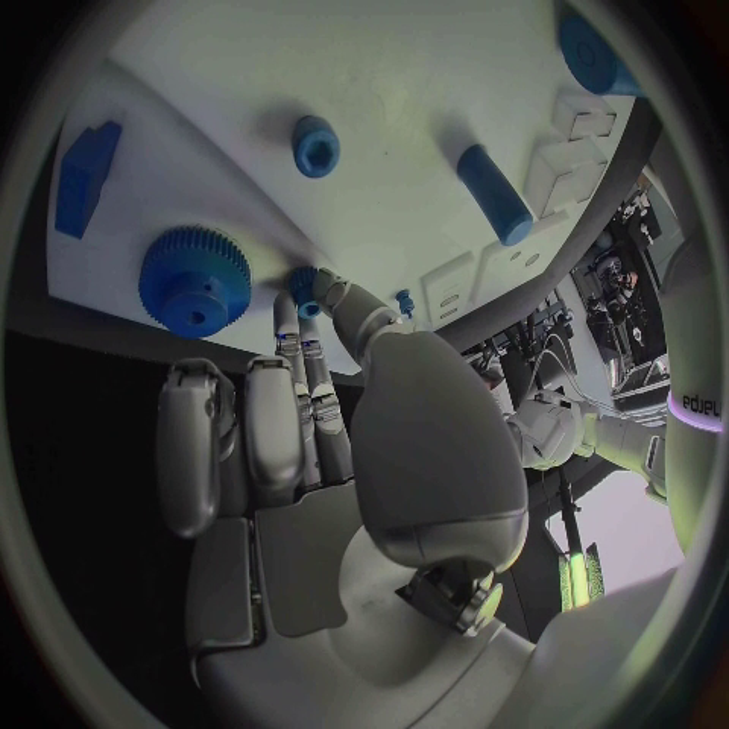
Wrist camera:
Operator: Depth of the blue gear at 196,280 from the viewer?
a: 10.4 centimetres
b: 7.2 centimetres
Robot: b
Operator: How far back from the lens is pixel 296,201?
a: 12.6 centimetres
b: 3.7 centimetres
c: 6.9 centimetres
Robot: c
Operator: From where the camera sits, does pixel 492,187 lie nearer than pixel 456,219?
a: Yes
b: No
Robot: a
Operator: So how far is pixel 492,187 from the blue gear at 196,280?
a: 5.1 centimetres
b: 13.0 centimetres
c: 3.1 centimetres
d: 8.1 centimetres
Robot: b
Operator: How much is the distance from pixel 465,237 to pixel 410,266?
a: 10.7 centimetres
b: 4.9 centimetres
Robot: b
